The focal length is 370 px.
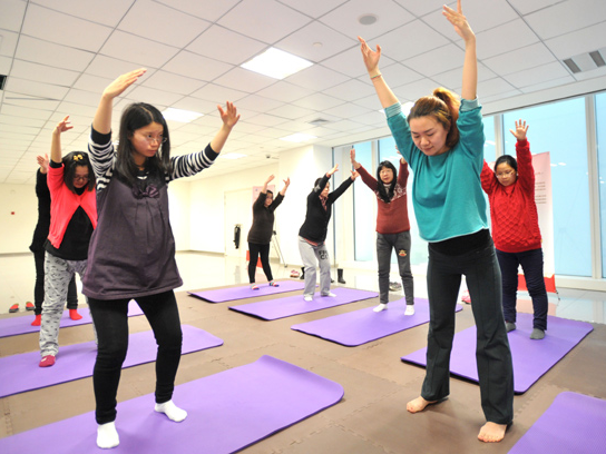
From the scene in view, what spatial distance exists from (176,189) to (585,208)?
504 inches

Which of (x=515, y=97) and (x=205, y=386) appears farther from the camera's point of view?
(x=515, y=97)

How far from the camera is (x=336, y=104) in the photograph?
5.74 metres

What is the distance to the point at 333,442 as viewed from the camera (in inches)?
58.6

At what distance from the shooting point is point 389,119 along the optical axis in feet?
5.27

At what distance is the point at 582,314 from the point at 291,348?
3074mm

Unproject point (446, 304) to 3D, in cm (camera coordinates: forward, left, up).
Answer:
(160, -63, -34)

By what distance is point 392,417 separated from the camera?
1.66 metres

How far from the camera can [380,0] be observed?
123 inches

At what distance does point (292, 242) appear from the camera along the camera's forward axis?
29.2ft

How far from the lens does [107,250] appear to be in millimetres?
1404

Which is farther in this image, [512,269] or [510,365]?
[512,269]

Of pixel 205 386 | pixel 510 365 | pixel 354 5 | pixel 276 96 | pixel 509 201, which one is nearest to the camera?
pixel 510 365

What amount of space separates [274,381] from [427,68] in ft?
13.4

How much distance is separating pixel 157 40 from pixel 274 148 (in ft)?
16.9

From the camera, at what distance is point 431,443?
1.44 meters

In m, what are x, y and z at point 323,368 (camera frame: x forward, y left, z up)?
(2.27, -0.13, -0.88)

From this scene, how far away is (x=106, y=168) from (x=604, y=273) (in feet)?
21.3

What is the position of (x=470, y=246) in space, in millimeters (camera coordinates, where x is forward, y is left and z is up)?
(1435, -668, -78)

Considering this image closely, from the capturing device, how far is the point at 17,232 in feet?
46.2

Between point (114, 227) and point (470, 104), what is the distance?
4.65ft

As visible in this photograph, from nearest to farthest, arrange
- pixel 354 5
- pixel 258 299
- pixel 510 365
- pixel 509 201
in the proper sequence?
1. pixel 510 365
2. pixel 509 201
3. pixel 354 5
4. pixel 258 299

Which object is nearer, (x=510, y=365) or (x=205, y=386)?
(x=510, y=365)
